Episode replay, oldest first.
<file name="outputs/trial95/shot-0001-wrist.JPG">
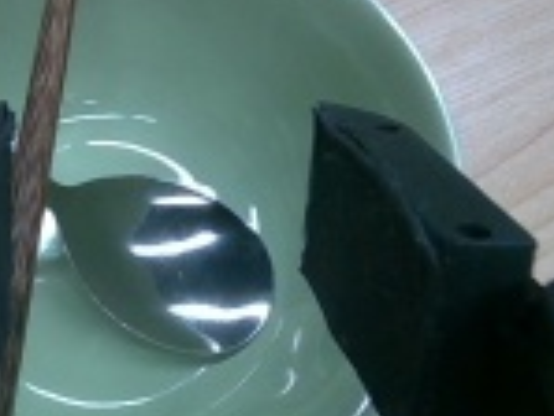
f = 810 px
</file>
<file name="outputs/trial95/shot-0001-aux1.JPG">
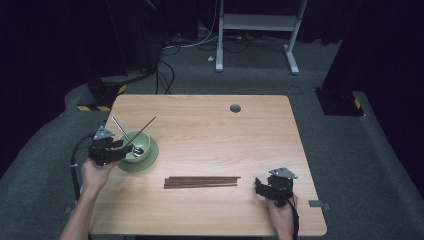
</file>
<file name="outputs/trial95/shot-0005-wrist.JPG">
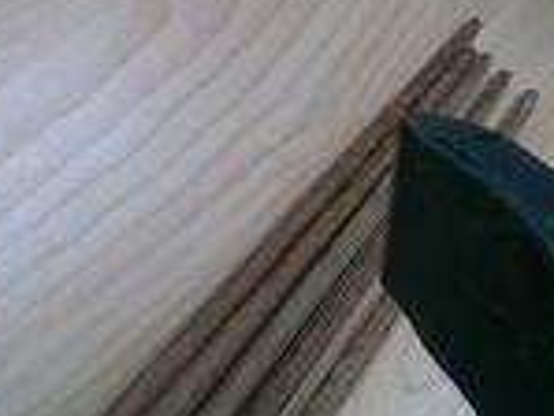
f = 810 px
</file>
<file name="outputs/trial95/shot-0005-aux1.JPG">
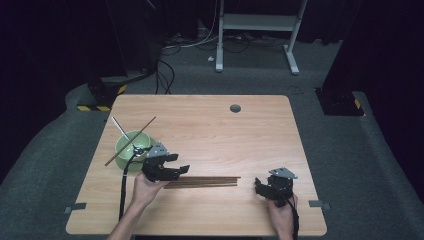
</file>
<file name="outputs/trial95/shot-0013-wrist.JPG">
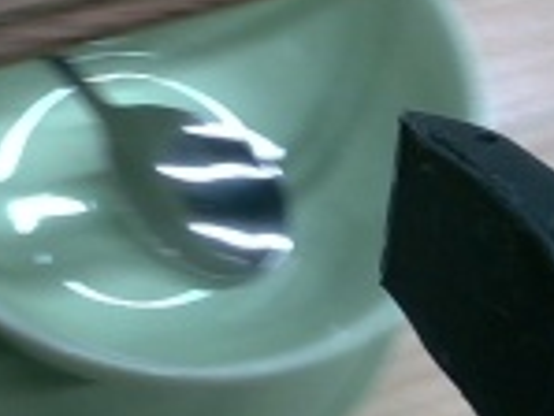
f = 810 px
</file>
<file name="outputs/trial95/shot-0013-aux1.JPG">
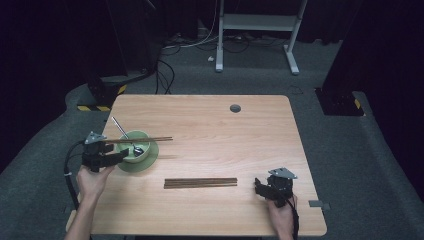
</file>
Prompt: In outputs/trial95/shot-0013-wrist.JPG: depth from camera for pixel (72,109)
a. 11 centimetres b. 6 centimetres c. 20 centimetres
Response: c

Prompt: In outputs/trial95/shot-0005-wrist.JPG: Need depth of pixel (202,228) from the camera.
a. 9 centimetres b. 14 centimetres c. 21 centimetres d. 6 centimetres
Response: c

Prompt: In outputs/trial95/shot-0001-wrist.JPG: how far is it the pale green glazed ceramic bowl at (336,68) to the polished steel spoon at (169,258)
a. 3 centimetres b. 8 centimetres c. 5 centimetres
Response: c

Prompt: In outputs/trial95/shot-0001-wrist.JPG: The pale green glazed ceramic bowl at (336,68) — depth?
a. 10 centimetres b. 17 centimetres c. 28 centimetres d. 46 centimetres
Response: b

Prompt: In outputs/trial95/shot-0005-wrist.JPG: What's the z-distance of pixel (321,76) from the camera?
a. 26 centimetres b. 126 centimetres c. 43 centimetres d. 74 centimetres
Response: a

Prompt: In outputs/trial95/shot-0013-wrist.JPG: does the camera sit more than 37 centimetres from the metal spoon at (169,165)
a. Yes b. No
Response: b

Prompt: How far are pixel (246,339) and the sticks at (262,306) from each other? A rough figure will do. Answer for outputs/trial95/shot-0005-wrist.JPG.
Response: 1 centimetre

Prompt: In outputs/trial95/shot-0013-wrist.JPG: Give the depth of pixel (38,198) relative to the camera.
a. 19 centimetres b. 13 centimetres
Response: a

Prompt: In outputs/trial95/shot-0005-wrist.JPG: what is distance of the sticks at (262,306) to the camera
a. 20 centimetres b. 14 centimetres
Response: a

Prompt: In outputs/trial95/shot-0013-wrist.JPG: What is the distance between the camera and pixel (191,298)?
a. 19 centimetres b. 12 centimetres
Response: a

